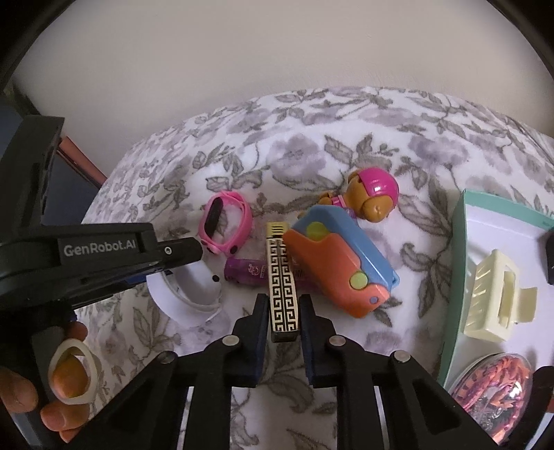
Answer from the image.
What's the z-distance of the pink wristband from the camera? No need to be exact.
The depth is 21 centimetres.
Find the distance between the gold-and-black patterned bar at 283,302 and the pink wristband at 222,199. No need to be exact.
My estimate is 14 centimetres.
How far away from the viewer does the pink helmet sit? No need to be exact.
About 13 centimetres from the camera.
